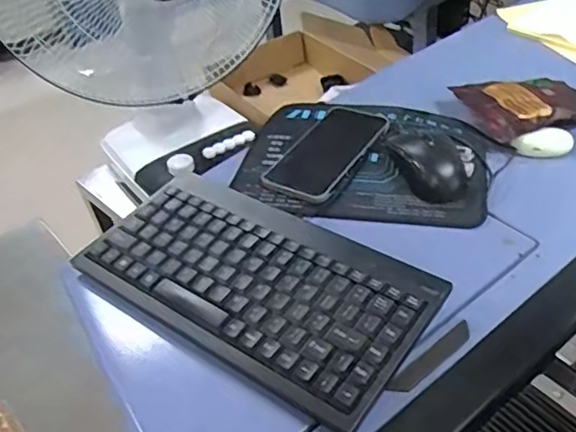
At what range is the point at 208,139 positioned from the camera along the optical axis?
3.654 feet

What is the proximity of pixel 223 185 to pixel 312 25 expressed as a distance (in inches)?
33.11

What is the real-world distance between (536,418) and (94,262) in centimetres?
37.5

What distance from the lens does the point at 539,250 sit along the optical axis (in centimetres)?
50.1

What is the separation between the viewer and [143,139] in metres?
1.128

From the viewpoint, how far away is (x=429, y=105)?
2.371 ft

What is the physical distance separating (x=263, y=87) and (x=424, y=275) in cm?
100.3

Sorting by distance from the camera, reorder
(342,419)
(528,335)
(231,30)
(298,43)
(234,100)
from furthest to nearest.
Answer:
(298,43), (234,100), (231,30), (528,335), (342,419)

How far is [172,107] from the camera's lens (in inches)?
42.22

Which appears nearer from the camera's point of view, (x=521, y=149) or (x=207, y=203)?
(x=207, y=203)

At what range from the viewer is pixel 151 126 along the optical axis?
3.627 feet

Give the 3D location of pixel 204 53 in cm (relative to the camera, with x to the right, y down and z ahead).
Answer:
(-14.9, -29.1, 105.1)

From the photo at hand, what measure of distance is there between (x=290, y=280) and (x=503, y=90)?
1.324 feet

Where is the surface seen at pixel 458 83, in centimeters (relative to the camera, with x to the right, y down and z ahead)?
(21.7, -16.9, 73.5)

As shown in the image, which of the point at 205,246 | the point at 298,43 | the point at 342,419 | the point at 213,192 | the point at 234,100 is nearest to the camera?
the point at 342,419

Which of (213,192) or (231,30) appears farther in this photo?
(231,30)

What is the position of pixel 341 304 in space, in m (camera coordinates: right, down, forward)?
(0.041, 0.068, 0.446)

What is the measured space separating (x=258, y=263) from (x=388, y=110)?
303mm

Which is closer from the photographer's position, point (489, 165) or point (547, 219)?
point (547, 219)

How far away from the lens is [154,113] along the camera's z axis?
3.547ft

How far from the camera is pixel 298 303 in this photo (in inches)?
17.76

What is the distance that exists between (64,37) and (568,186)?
1604 millimetres

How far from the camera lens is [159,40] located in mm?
995
